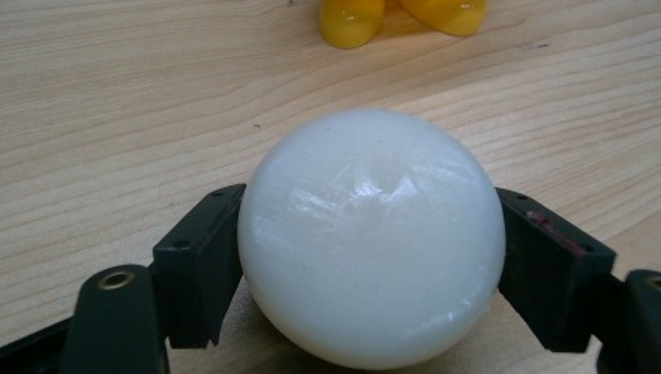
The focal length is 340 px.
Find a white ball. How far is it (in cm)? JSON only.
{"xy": [373, 229], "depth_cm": 7.4}
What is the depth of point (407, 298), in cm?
7.0
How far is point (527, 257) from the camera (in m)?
0.077
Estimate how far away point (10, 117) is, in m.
0.141
